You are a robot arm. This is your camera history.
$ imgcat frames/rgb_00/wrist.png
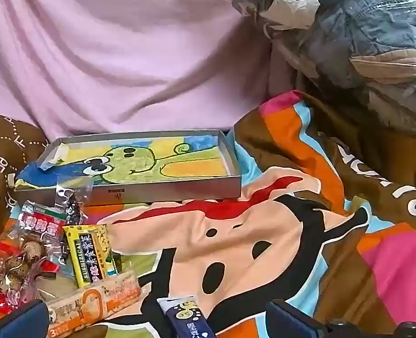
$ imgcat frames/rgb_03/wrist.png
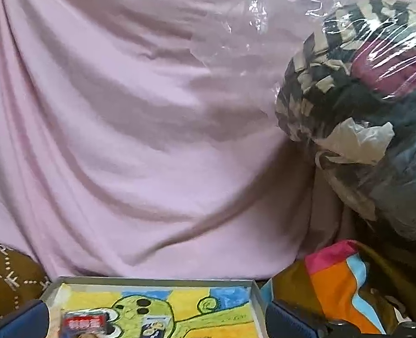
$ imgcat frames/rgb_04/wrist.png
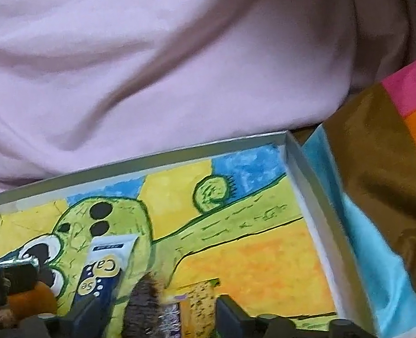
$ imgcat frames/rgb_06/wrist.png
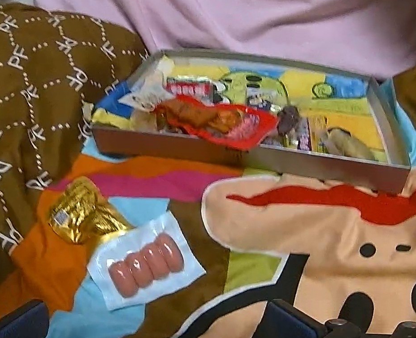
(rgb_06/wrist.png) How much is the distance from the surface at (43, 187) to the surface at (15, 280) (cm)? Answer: 11.2 cm
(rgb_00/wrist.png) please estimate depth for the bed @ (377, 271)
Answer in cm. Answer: 25.9 cm
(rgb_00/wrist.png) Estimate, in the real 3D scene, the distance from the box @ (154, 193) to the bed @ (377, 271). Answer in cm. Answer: 31.7 cm
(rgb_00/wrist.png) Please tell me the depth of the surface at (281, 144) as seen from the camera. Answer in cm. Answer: 55.6 cm
